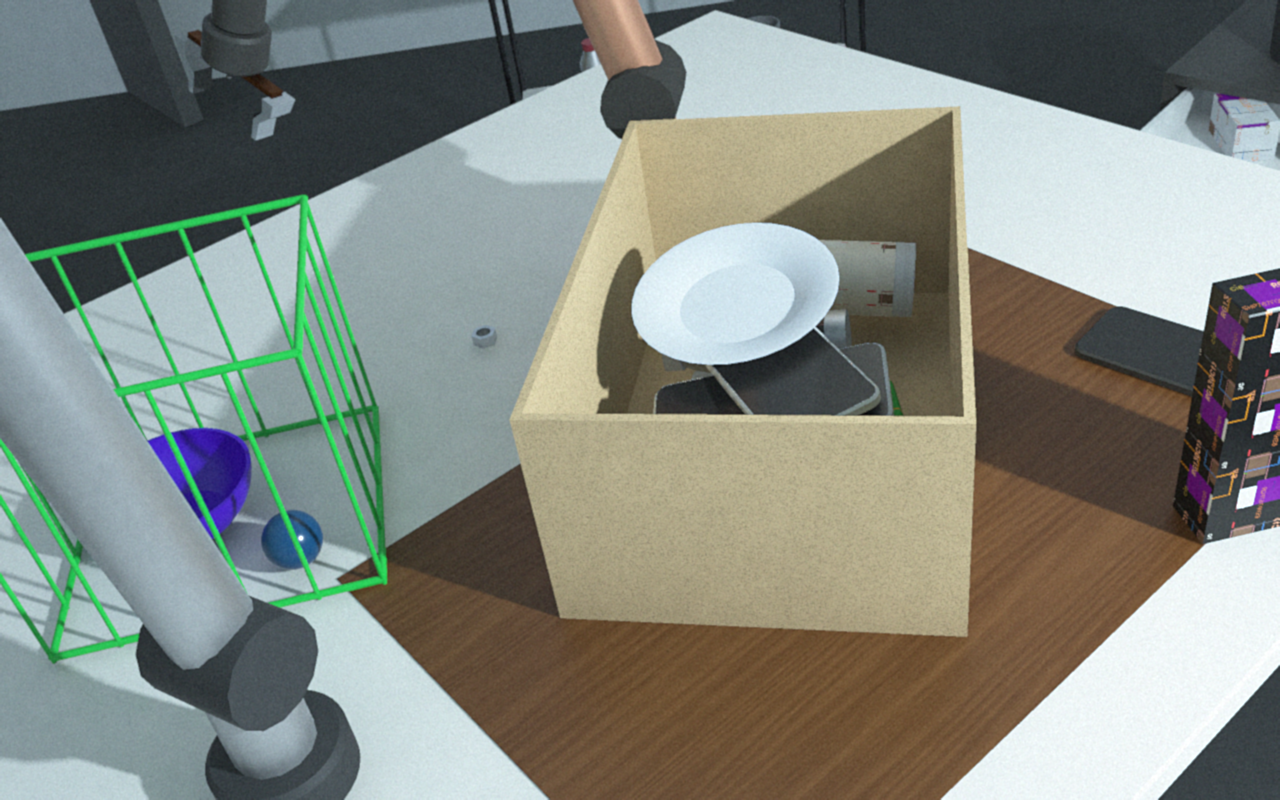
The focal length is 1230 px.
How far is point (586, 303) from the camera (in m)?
0.85
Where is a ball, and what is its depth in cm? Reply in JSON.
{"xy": [283, 543], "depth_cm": 85.9}
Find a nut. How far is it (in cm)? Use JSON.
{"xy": [484, 336], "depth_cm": 107.5}
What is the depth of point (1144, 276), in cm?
103.0
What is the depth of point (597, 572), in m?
0.78
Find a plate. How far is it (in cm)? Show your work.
Pixel: (735, 293)
Edges: (634, 321), (836, 265)
Size in pixels = √((836 - 634)² + (321 - 265)²) = 210 px
Real size ≈ 14.5 cm
Distance from the camera = focal length · real size / size in pixels = 1230 · 14.5 / 210 = 84.9 cm
